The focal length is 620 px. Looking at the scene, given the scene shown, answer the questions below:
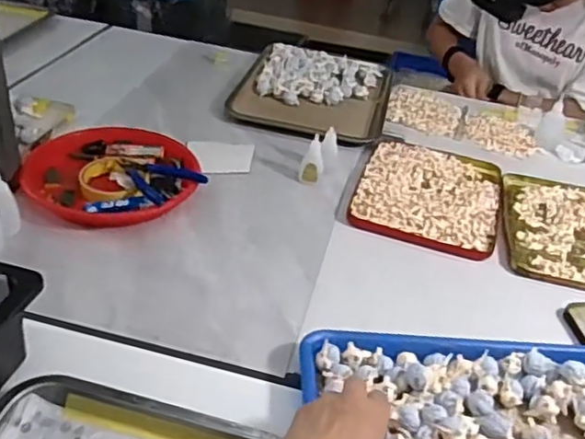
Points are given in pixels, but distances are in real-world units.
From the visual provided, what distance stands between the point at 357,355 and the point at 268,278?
0.16m

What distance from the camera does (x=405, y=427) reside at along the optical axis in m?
0.53

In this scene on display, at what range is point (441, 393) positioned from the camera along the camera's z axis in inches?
22.71

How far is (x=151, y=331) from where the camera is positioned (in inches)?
25.01

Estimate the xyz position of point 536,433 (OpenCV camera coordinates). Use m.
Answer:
(0.218, 0.190, 0.551)

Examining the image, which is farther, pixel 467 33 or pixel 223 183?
pixel 467 33

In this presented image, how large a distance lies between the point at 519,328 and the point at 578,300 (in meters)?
0.09

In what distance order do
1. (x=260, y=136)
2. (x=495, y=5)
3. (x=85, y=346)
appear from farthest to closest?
(x=495, y=5)
(x=260, y=136)
(x=85, y=346)

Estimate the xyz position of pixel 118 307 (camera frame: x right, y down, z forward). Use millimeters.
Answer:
(-182, 92, 657)

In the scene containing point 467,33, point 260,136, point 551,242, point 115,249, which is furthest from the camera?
point 467,33

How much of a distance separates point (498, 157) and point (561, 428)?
0.53 metres

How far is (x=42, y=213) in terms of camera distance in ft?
2.56

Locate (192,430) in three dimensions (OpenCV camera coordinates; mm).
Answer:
(-84, 178, 530)

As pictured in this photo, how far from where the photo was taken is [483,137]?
41.29 inches

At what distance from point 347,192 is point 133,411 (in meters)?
0.44

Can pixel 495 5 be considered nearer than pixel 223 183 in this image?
No

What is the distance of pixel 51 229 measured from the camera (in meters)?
0.76

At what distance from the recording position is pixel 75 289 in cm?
67.6

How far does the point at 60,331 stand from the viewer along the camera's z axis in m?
0.59

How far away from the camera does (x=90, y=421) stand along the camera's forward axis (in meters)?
0.54

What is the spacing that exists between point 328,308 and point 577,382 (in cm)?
26.0

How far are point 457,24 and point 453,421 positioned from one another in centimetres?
105.6
